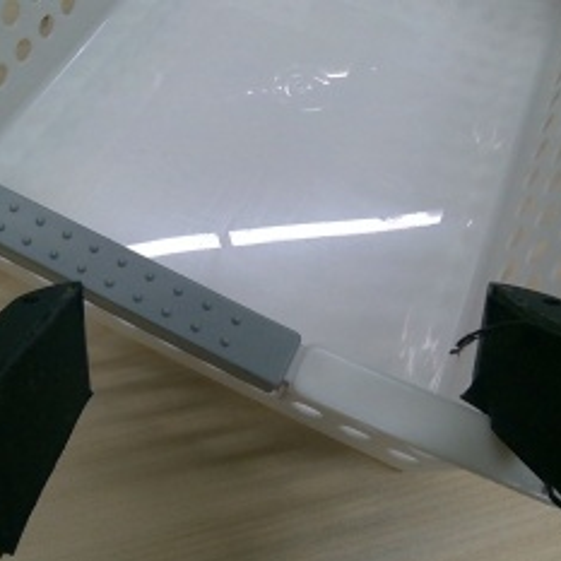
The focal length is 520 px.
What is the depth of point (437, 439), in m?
0.087
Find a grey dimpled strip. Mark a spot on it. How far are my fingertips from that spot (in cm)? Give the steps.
Where the fingertips would meet: pixel (283, 323), depth ≈ 11.4 cm
Grey dimpled strip: pixel (162, 302), depth ≈ 10.4 cm
Forward = object depth - fingertip depth = 10.4 - 11.4 = -1.0 cm
Right of the fingertips ≈ -2.5 cm
Down from the fingertips ≈ -0.5 cm
Distance = √(forward² + right² + down²) = √((-1.0)² + (-2.5)² + (-0.5)²) = 2.7 cm
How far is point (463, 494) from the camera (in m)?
0.168
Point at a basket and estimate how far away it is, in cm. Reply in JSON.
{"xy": [328, 162], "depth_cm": 21.7}
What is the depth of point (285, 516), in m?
0.160
